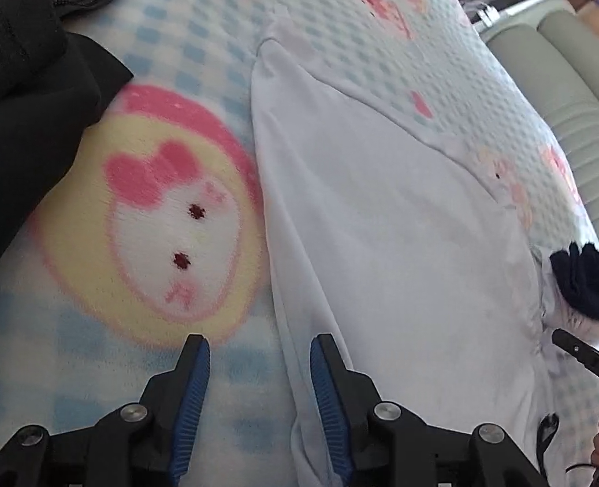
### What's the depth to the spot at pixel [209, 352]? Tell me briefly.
11.5 centimetres.

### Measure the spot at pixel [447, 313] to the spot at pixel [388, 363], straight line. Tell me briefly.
Around 7.8 centimetres.

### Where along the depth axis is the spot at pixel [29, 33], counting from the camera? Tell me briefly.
Its depth is about 7.7 centimetres.

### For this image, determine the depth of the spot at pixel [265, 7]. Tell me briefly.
That's 27.1 centimetres.

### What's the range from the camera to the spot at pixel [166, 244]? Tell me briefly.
12.6 centimetres from the camera.

